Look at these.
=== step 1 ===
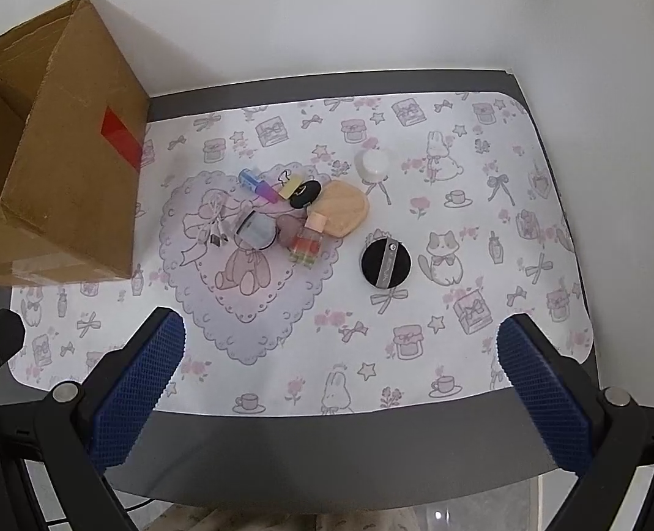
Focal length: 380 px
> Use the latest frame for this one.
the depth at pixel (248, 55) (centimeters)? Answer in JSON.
{"value_cm": 45.5}
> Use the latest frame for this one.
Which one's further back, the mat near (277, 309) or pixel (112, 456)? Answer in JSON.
{"value": "mat near (277, 309)"}
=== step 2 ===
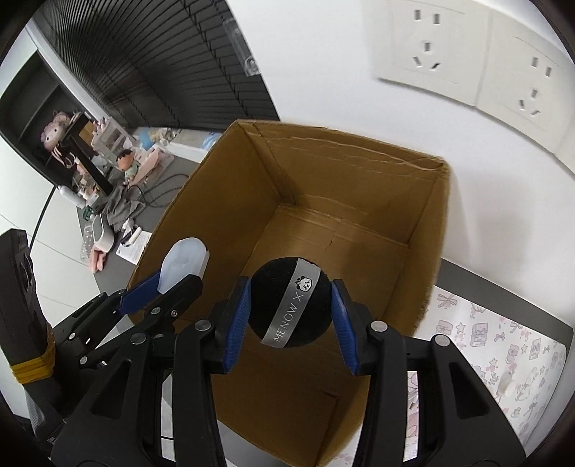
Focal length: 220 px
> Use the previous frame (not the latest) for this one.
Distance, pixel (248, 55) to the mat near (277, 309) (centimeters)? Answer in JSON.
{"value_cm": 34.2}
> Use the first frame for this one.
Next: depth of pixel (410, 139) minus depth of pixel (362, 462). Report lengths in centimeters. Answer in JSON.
{"value_cm": 9.5}
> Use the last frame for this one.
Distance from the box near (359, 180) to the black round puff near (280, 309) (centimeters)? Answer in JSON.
{"value_cm": 22.2}
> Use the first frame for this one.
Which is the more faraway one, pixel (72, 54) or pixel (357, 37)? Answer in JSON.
{"value": "pixel (357, 37)"}
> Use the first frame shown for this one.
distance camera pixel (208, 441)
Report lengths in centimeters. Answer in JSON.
{"value_cm": 37.9}
